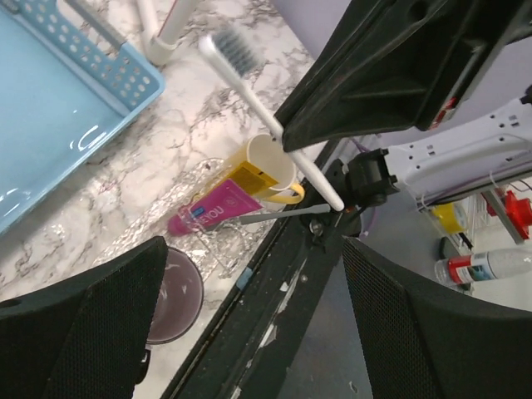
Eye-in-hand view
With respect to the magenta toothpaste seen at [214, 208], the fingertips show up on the right side of the frame.
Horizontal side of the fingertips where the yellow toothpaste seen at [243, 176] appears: left
